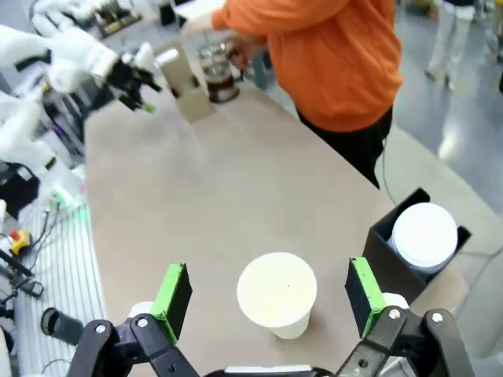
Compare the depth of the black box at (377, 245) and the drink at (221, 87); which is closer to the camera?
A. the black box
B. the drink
A

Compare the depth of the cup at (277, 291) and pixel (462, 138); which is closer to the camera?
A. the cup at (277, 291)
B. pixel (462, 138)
A

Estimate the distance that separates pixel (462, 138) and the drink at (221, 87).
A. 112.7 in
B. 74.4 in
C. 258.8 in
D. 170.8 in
B

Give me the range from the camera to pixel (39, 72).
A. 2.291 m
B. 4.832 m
A

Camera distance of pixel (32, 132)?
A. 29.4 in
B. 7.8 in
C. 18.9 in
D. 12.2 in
A

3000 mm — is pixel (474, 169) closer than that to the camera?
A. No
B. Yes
B

